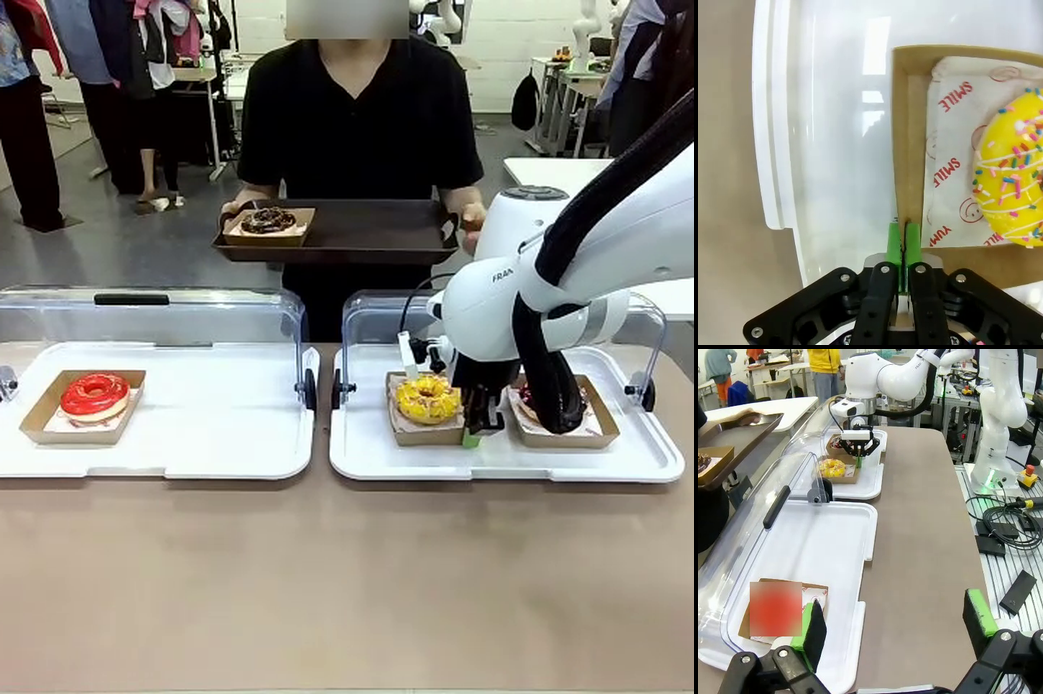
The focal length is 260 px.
1. What's the camera-distance offset of the point at <803, 98> beyond the yellow sprinkled donut near <1042, 169>, in cm?
around 2.6 cm
2. What's the camera-distance offset of the point at <717, 263> beyond the point at <846, 92>, in cm?
around 6.0 cm
3. What's the camera-distance offset of the point at <747, 222> beyond the cardboard tray near <908, 129>, in cm?
around 3.9 cm
4. What's the camera-distance offset of the point at <835, 198> beyond the point at <764, 68>, in cm?
around 4.0 cm
5. How far into the scene is the point at <1009, 59>, counting from the camera, in cm?
around 10.9 cm
6. How far do you reckon the yellow sprinkled donut near <1042, 169> is from the cardboard tray near <908, 129>, in cm?
around 7.4 cm
